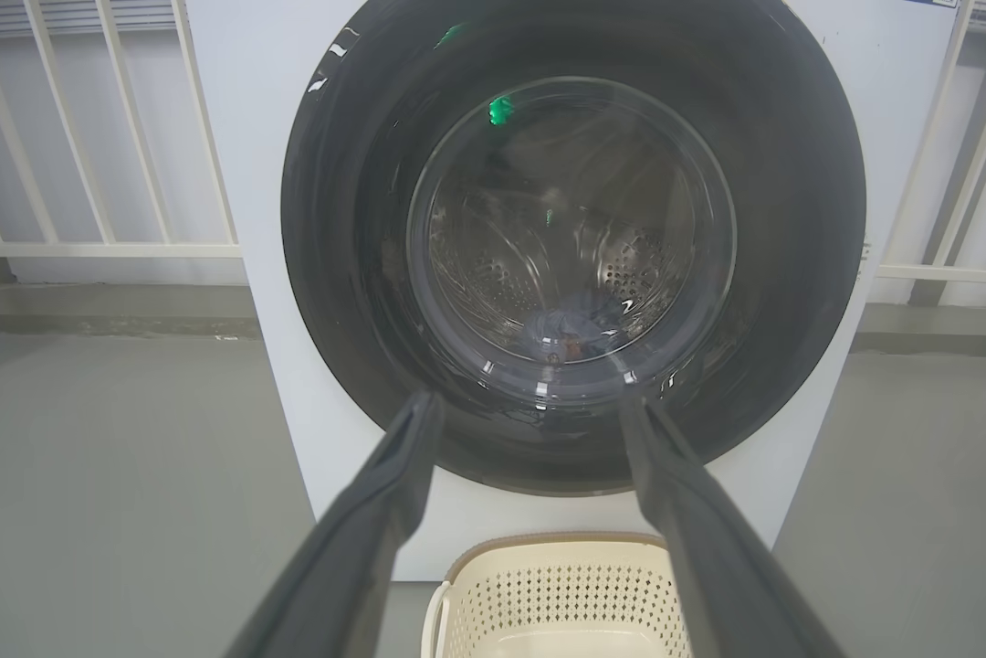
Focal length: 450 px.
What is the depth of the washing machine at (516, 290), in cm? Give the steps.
Physical span ≈ 56.4 cm
Edge pixels: (252, 290), (866, 290)
Span in the image = 866 - 252 = 614 px
Distance = focal length × physical span / span in the image = 450 × 56.4 / 614 = 41.3 cm
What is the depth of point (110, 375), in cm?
96.2
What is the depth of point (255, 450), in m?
0.78
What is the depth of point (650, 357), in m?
0.45
